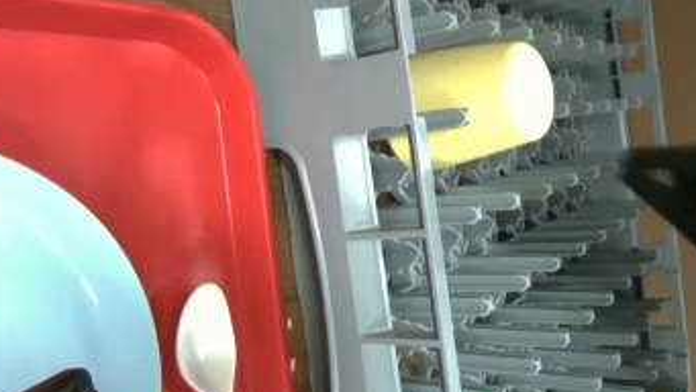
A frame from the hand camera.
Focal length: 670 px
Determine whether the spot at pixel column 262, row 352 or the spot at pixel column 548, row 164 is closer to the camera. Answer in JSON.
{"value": "spot at pixel column 262, row 352"}
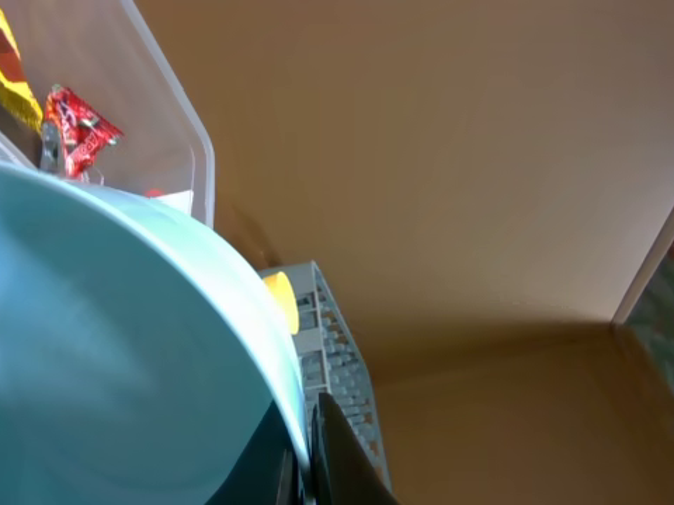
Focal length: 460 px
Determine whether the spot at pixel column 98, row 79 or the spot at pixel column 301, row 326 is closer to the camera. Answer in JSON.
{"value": "spot at pixel column 98, row 79"}
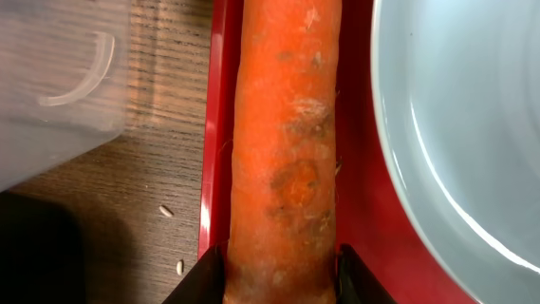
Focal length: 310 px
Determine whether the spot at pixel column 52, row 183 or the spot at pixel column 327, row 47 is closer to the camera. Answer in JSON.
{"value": "spot at pixel column 327, row 47"}
